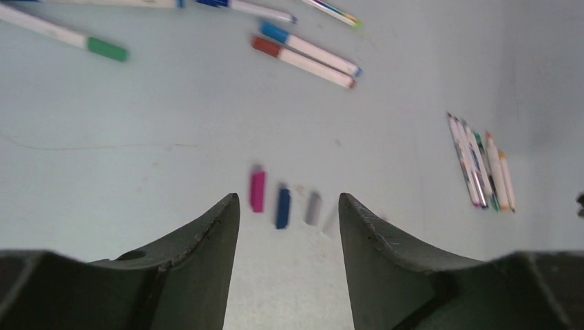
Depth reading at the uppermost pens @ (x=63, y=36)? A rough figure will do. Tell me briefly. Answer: 25 cm or so.
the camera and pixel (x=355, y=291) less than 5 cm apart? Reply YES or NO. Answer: NO
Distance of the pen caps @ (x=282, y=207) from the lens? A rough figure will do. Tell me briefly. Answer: Approximately 30 cm.
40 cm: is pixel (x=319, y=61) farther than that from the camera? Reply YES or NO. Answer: NO
